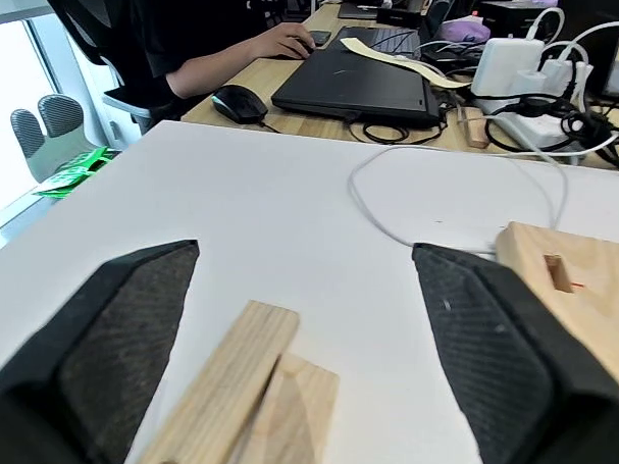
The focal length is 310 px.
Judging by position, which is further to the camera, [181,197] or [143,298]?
[181,197]

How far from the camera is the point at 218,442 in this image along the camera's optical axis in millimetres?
139

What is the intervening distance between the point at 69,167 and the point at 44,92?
1.033 feet

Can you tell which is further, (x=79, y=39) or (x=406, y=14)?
(x=406, y=14)

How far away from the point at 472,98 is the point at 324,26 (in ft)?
2.328

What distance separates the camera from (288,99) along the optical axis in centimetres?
48.4

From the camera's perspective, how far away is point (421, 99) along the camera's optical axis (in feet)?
1.605

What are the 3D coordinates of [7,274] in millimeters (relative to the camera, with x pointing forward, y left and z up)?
(234, 234, -34)

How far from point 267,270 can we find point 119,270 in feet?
0.599

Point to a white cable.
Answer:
(365, 209)

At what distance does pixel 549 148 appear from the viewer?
39.5 cm

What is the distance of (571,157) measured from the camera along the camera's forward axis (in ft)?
1.313

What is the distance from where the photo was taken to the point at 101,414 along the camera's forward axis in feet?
0.184

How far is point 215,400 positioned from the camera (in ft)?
0.501

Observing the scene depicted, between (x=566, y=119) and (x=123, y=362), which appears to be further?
(x=566, y=119)

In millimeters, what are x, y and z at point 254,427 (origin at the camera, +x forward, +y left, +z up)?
(145, 26, -93)

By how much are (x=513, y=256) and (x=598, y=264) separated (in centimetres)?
5.6

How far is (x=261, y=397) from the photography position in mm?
161
